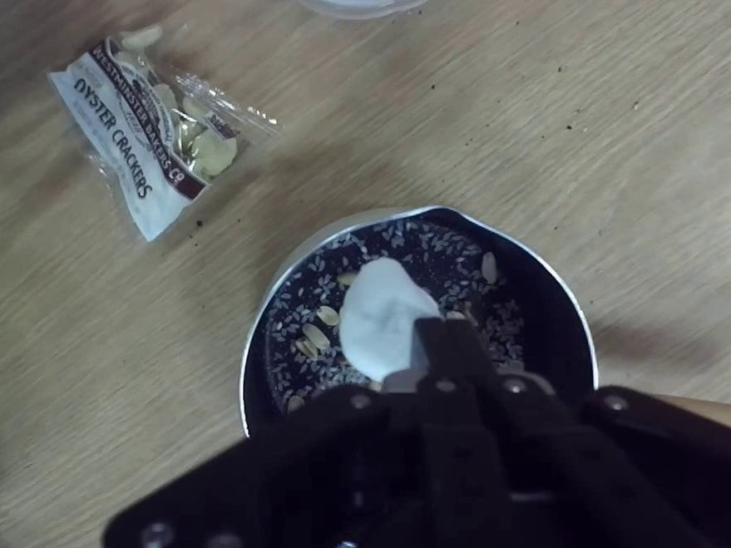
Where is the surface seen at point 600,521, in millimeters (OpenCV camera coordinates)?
(32, 34, 84)

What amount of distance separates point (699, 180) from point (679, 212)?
0.020m

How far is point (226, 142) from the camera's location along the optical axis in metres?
0.311

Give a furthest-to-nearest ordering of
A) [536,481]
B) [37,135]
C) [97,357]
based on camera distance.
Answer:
[97,357], [37,135], [536,481]

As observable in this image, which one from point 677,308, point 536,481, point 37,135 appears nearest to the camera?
point 536,481

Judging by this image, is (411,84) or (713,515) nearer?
(713,515)

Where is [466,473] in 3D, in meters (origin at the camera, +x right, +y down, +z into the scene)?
(0.015, 0.030, 0.092)

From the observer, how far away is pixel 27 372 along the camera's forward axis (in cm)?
33.9

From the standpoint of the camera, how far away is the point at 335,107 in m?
0.332

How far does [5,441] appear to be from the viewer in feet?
1.128

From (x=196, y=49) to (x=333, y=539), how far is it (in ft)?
0.918

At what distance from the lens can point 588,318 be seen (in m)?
0.364

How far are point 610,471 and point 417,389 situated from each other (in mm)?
43

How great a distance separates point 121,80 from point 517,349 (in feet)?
0.839

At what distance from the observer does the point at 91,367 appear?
1.121 ft

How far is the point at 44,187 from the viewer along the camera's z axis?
325mm

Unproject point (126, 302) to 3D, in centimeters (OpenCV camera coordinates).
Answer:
(-13.5, 1.6, 33.8)

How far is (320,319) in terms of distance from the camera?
0.344m

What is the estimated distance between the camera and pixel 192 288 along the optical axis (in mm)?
340

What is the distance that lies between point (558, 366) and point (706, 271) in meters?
0.123

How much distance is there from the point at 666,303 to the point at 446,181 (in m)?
0.151

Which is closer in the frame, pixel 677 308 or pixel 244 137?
pixel 244 137

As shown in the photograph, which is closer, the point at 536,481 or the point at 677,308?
the point at 536,481
